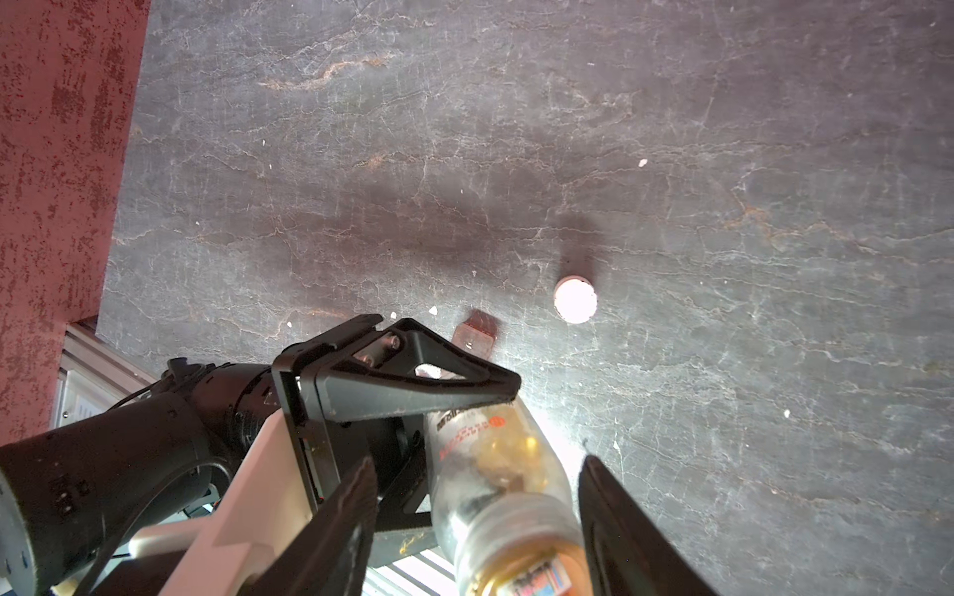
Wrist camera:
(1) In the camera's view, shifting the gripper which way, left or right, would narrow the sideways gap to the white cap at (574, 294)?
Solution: right
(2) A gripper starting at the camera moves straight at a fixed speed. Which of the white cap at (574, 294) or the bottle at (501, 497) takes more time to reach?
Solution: the white cap
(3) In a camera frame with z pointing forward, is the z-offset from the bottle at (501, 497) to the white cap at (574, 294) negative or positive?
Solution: positive
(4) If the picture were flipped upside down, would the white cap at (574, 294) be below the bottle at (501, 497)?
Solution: yes
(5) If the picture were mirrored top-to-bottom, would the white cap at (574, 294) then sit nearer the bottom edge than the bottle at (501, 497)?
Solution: yes
